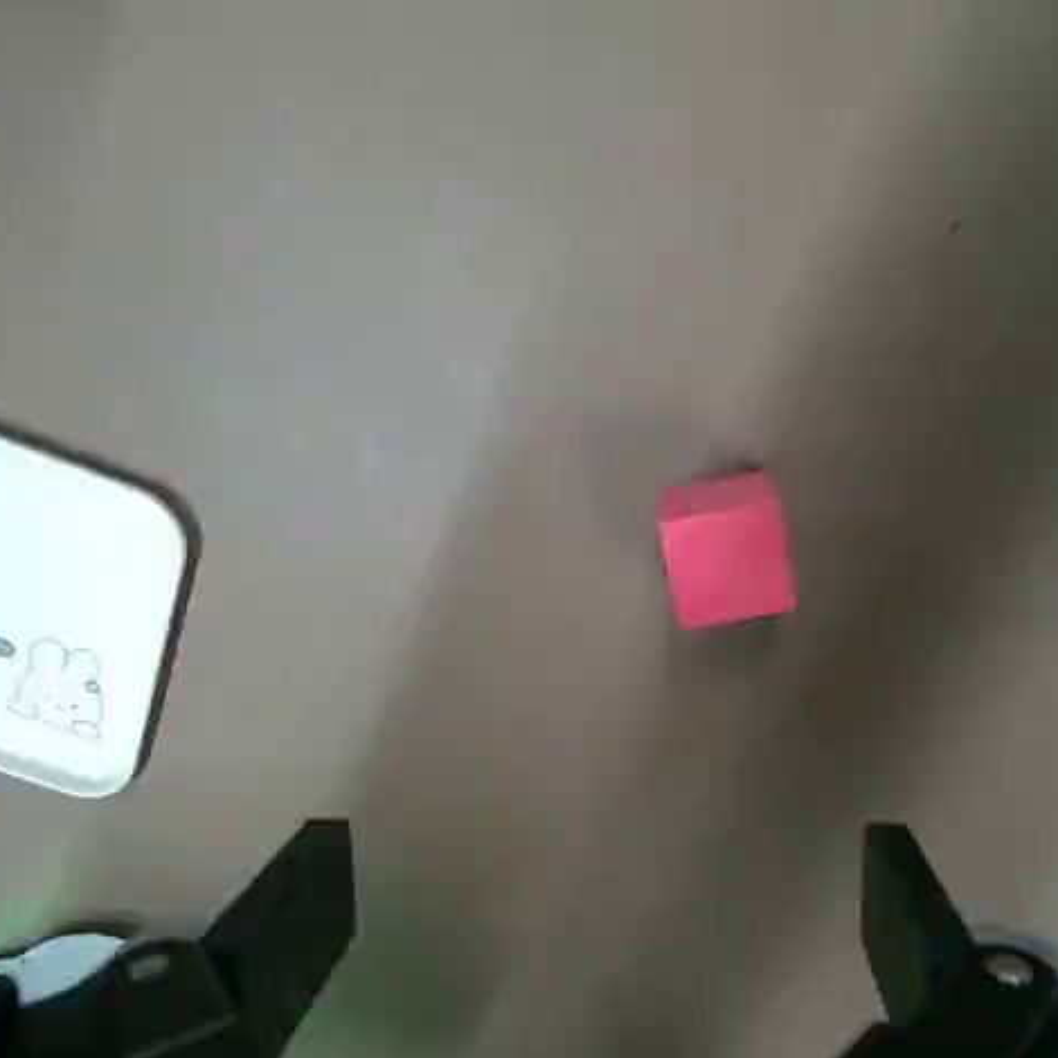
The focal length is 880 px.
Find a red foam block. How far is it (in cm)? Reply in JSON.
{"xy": [728, 548], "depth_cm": 42.6}
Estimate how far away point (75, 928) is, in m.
0.604
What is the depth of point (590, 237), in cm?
44.1
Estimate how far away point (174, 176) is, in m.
0.436
